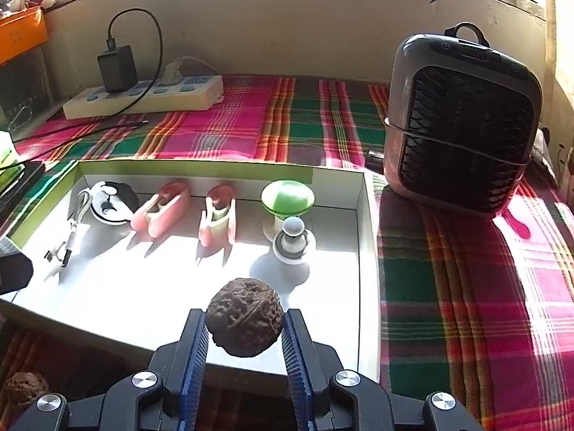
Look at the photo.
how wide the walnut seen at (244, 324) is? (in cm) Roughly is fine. 3 cm
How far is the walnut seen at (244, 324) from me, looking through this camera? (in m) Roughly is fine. 0.11 m
